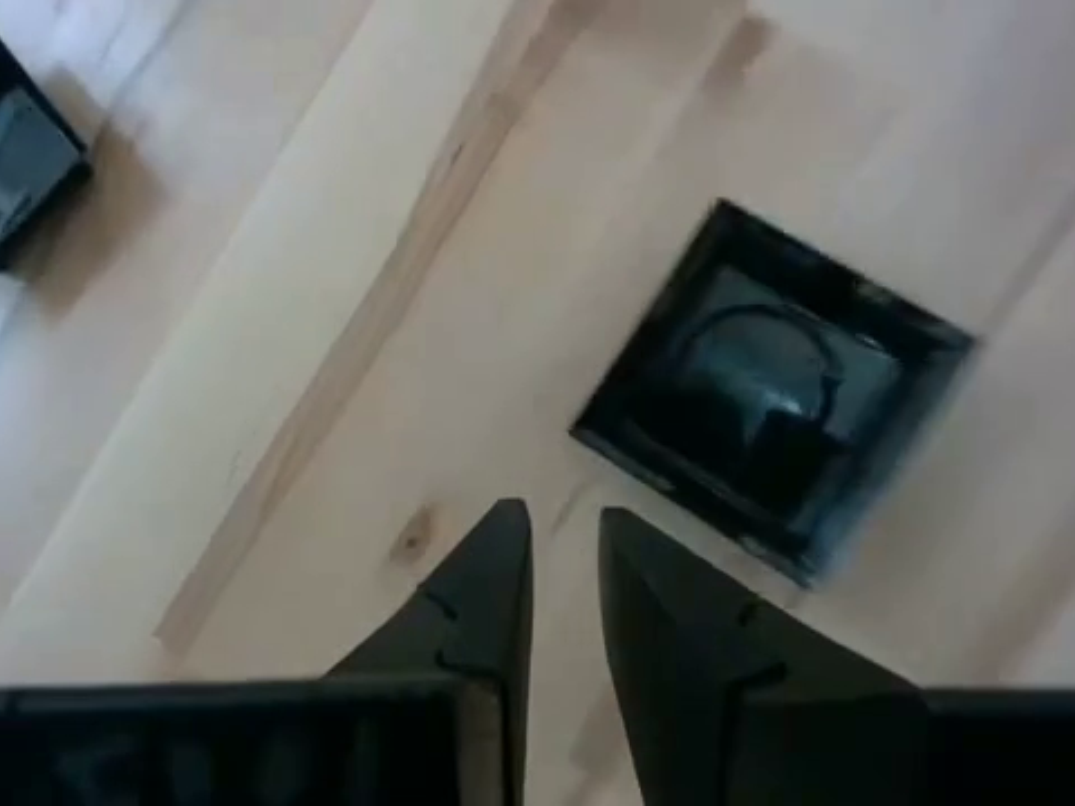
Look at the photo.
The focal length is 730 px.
width of the black square mini plate at pixel (773,388): 0.06 m
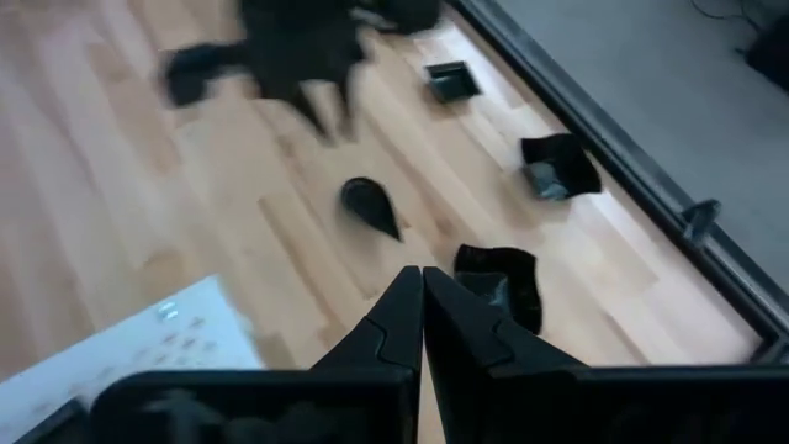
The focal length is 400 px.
width of the small black square plate at pixel (453,86): 0.06 m
